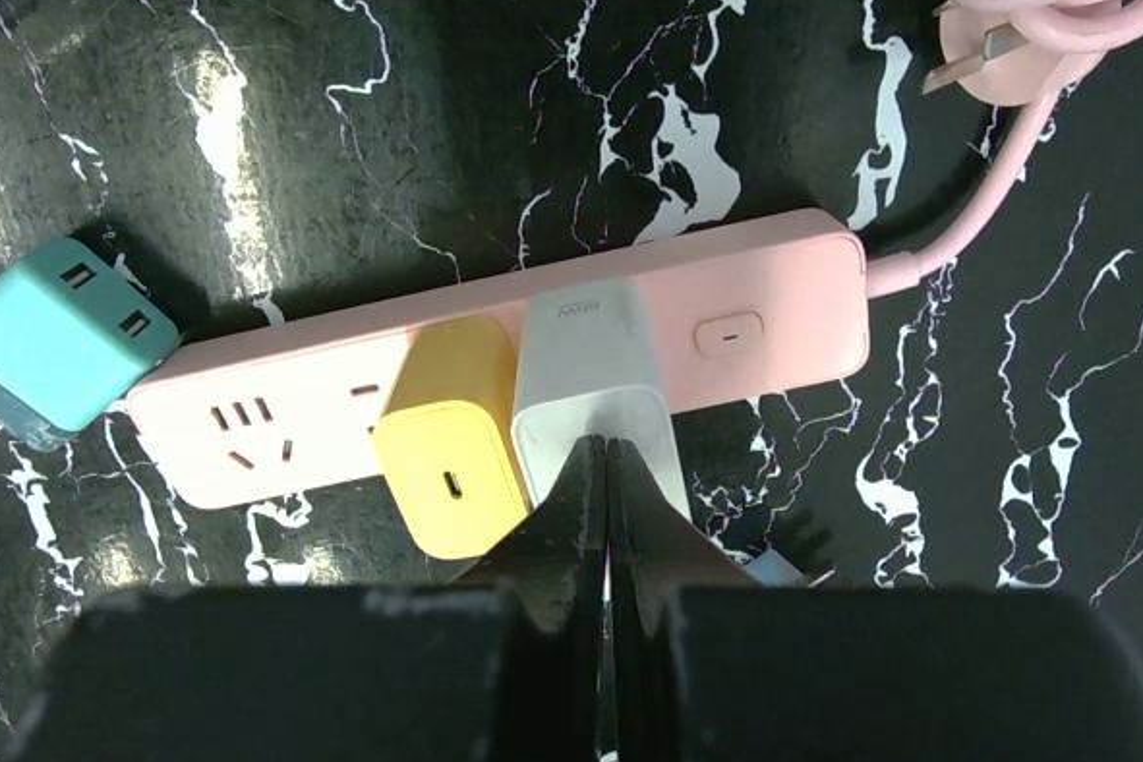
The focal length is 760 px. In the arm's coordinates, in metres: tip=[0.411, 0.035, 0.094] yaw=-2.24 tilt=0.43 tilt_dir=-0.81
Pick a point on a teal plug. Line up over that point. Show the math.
Teal plug: at (76, 333)
Going straight down, the gripper lands at: (591, 297)
Offset right in the picture ~ -0.134 m
Offset up in the picture ~ 0.005 m (measured in the arm's xy plane; from this camera angle, the point appears below the landing spot)
Picture right, in the arm's axes = (cos(yaw), sin(yaw)) = (cos(-2.24), sin(-2.24)) = (-0.620, -0.784)
Picture up, in the arm's axes = (-sin(yaw), cos(yaw)) = (0.784, -0.620)
Move = offset right * picture right + offset up * picture up = -0.134 * (-0.620, -0.784) + 0.005 * (0.784, -0.620) = (0.087, 0.102) m
Target = tip + move = (0.411, 0.035) + (0.087, 0.102) = (0.498, 0.137) m
Distance to move = sqrt(0.087**2 + 0.102**2) = 0.134 m
Lined up to begin with (within 0.02 m)? 0.134 >= 0.02, so no
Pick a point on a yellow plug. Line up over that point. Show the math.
Yellow plug: at (441, 434)
Going straight down, the gripper lands at: (591, 297)
Offset right in the picture ~ -0.034 m
Offset up in the picture ~ -0.002 m
Picture right, in the arm's axes = (cos(yaw), sin(yaw)) = (cos(-2.24), sin(-2.24)) = (-0.620, -0.784)
Picture up, in the arm's axes = (-sin(yaw), cos(yaw)) = (0.784, -0.620)
Move = offset right * picture right + offset up * picture up = -0.034 * (-0.620, -0.784) + (-0.002) * (0.784, -0.620) = (0.020, 0.028) m
Target = tip + move = (0.411, 0.035) + (0.020, 0.028) = (0.431, 0.063) m
Distance to move = sqrt(0.020**2 + 0.028**2) = 0.034 m
Lined up to begin with (within 0.02 m)? 0.034 >= 0.02, so no
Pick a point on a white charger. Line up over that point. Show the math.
White charger: at (588, 368)
Going straight down, the gripper lands at: (591, 297)
Offset right in the picture ~ -0.003 m
Offset up in the picture ~ 0.013 m (measured in the arm's xy plane; from this camera angle, the point appears below the landing spot)
Picture right, in the arm's axes = (cos(yaw), sin(yaw)) = (cos(-2.24), sin(-2.24)) = (-0.620, -0.784)
Picture up, in the arm's axes = (-sin(yaw), cos(yaw)) = (0.784, -0.620)
Move = offset right * picture right + offset up * picture up = -0.003 * (-0.620, -0.784) + 0.013 * (0.784, -0.620) = (0.012, -0.006) m
Target = tip + move = (0.411, 0.035) + (0.012, -0.006) = (0.423, 0.029) m
Distance to move = sqrt(0.012**2 + (-0.006)**2) = 0.013 m
Lined up to begin with (within 0.02 m)? 0.013 < 0.02, so yes
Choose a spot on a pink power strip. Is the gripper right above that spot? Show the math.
Pink power strip: at (262, 414)
Going straight down, the gripper lands at: (591, 297)
Offset right in the picture ~ -0.091 m
Offset up in the picture ~ -0.020 m
Picture right, in the arm's axes = (cos(yaw), sin(yaw)) = (cos(-2.24), sin(-2.24)) = (-0.620, -0.784)
Picture up, in the arm's axes = (-sin(yaw), cos(yaw)) = (0.784, -0.620)
Move = offset right * picture right + offset up * picture up = -0.091 * (-0.620, -0.784) + (-0.020) * (0.784, -0.620) = (0.041, 0.084) m
Target = tip + move = (0.411, 0.035) + (0.041, 0.084) = (0.452, 0.119) m
Distance to move = sqrt(0.041**2 + 0.084**2) = 0.093 m
Lined up (within 0.02 m)? 0.093 >= 0.02, so no
